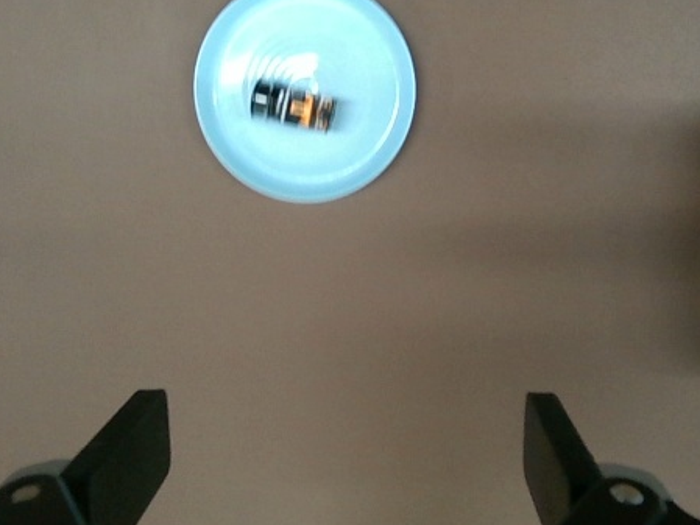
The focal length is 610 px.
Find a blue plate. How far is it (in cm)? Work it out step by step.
Pixel: (309, 33)
Edge pixels: (195, 88), (415, 88)
Apparent size = 415 - 195 = 220 px
True size ≈ 18.5 cm
Depth = focal length * true size / apparent size = 610 * 18.5 / 220 = 51.3 cm
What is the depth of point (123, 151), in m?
0.53
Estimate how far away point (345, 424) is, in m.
0.57
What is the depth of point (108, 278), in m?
0.55
